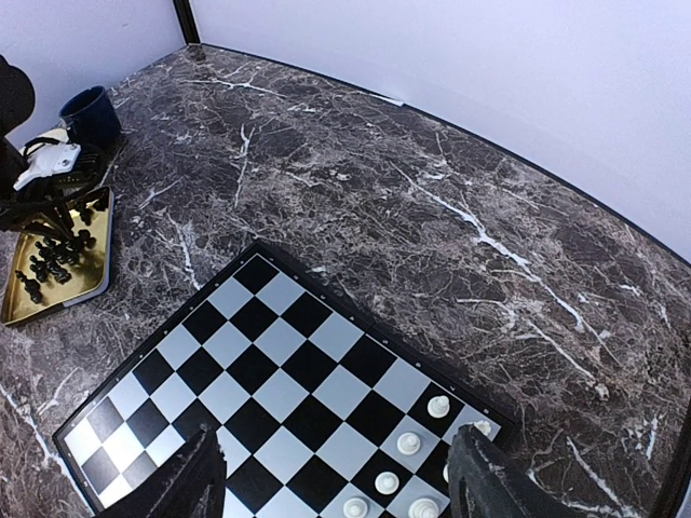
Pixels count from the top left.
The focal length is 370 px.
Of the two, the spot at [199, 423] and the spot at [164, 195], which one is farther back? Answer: spot at [164, 195]
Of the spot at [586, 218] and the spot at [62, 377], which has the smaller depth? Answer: spot at [62, 377]
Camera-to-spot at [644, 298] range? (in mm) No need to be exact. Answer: 291
